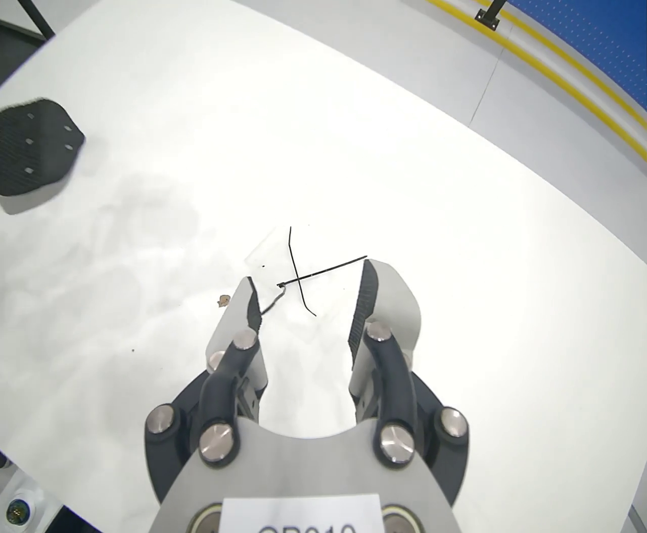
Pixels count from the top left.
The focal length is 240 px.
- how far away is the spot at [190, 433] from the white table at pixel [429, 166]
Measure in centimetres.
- 34.3 cm
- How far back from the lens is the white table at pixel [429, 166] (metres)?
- 0.302 m
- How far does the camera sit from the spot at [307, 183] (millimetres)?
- 282 mm
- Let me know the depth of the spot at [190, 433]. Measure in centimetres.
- 7.1 cm
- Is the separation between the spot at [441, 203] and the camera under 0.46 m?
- Yes
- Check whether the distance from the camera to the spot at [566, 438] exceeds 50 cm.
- No
